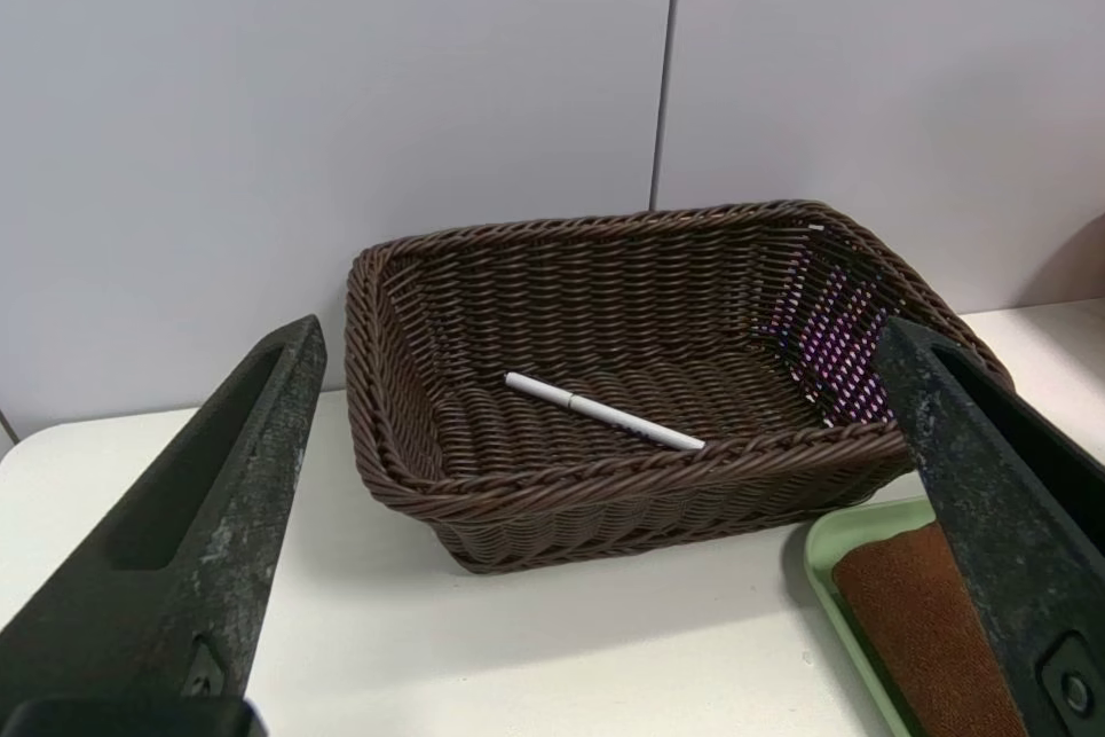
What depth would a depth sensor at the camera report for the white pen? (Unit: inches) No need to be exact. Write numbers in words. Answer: eighteen inches
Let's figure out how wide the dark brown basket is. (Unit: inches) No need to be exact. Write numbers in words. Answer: seven inches
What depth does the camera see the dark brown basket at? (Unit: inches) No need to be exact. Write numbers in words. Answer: nineteen inches
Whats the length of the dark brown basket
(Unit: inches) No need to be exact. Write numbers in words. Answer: twelve inches
